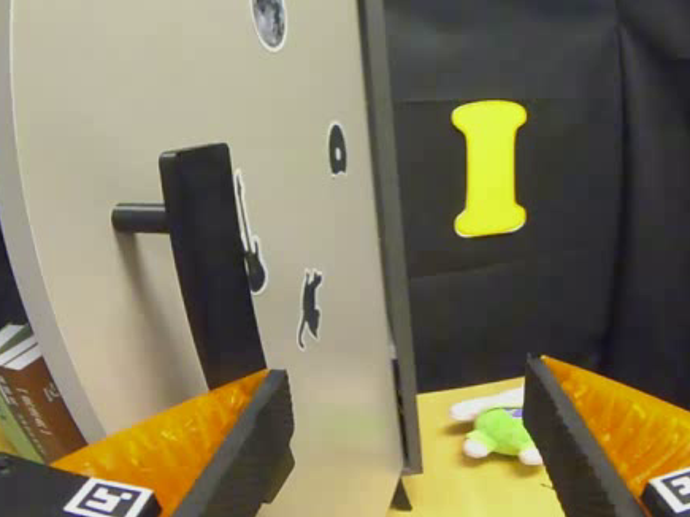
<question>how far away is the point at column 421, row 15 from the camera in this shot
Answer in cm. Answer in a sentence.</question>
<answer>The point at column 421, row 15 lies at roughly 81.5 centimetres from the camera.</answer>
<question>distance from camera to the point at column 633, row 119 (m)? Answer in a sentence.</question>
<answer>The point at column 633, row 119 sits 0.892 metres from the camera.</answer>
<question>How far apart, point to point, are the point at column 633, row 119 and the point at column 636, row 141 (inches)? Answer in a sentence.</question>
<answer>The point at column 636, row 141 lies at a distance from the point at column 633, row 119 of about 2.1 inches.</answer>
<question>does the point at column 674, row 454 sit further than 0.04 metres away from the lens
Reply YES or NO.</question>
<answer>YES</answer>
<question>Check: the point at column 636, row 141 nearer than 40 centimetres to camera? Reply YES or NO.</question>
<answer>NO</answer>
